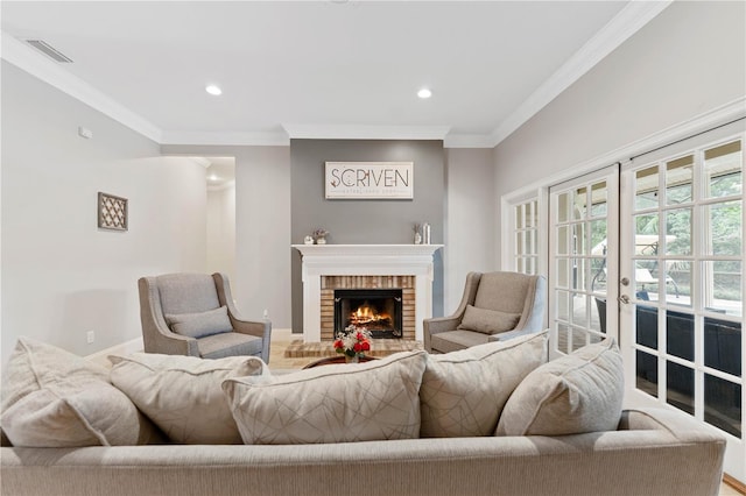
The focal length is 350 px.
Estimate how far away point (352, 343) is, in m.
2.429
